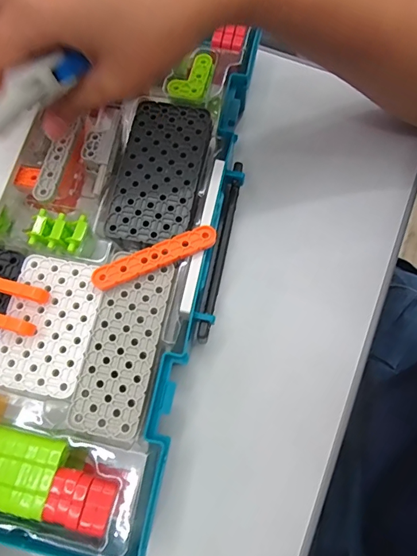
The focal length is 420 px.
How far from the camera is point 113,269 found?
0.777 feet

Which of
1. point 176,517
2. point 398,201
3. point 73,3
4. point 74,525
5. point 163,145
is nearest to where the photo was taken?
point 73,3

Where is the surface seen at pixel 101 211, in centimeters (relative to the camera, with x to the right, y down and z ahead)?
(-6.6, -4.1, 25.5)

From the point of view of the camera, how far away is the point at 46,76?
198 millimetres

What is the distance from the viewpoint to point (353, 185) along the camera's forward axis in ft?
1.004

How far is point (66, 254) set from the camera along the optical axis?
9.83 inches

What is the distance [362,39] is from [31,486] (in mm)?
289

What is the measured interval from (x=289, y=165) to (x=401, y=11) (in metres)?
0.117

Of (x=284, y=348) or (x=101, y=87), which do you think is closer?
(x=101, y=87)

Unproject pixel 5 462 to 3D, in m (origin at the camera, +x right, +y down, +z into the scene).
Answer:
(-0.104, 0.094, 0.212)

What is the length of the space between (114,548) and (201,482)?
63 mm

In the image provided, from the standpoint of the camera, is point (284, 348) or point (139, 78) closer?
point (139, 78)

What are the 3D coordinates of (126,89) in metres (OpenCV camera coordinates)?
(-0.042, -0.096, 0.213)

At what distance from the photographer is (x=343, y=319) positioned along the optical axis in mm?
273

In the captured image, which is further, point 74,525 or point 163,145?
point 163,145

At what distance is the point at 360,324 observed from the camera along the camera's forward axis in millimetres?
272

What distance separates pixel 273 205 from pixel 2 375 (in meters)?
0.204

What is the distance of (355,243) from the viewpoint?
11.45 inches

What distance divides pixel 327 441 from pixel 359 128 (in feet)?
0.751

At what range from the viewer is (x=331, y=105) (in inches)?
12.73

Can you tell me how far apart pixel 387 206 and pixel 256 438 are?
0.609 ft

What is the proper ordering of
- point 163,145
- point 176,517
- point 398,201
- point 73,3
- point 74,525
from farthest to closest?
point 398,201
point 163,145
point 176,517
point 74,525
point 73,3

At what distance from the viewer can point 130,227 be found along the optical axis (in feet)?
0.826
